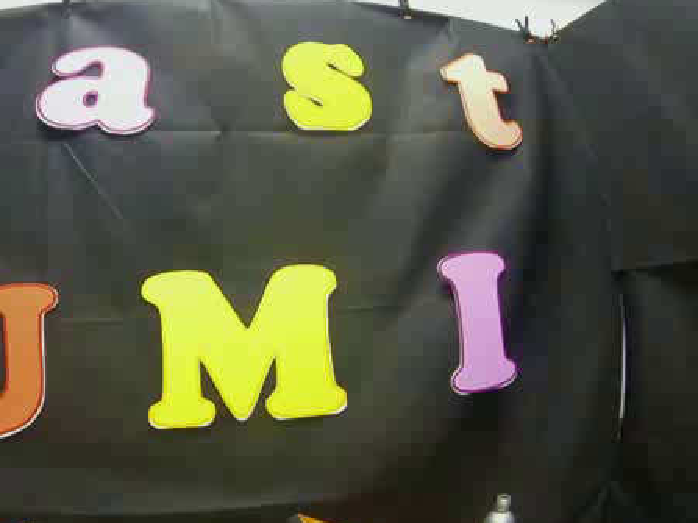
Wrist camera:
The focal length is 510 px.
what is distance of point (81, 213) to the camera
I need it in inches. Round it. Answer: about 28 inches
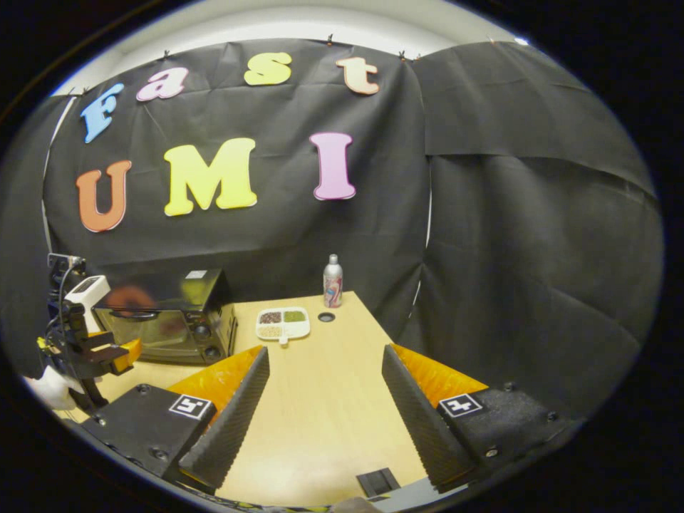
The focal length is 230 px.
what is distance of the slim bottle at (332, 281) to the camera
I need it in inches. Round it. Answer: about 27 inches
